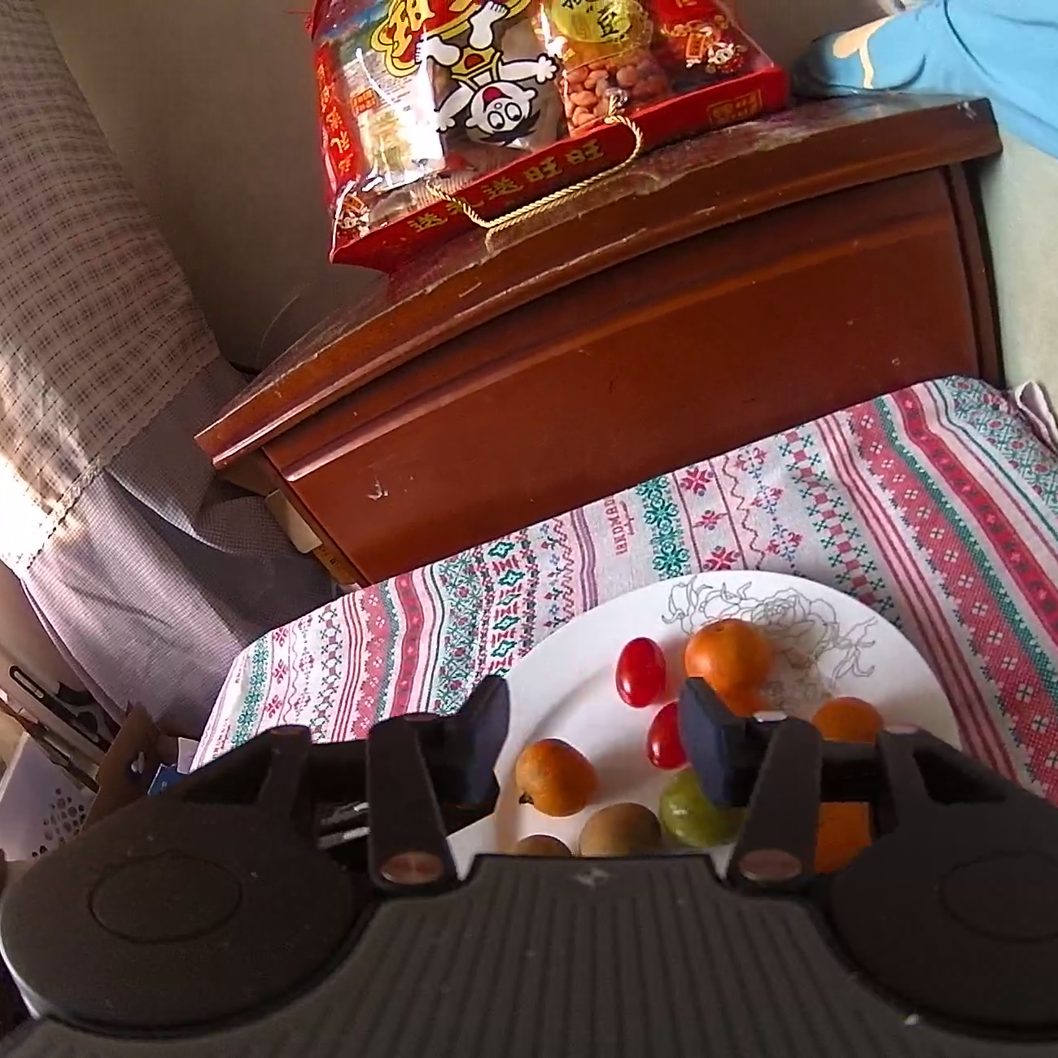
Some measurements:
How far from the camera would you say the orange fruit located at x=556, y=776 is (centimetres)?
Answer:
Estimated at 21.2 cm.
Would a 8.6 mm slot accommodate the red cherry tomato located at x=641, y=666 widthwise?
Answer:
No
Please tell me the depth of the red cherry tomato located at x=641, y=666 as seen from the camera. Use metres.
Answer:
Close to 0.245 m.
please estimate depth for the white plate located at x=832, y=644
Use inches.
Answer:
Close to 8.7 in.
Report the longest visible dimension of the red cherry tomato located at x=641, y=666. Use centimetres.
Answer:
close to 2.9 cm
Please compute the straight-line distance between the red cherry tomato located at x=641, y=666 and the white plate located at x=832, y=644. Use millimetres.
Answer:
Just about 78 mm.
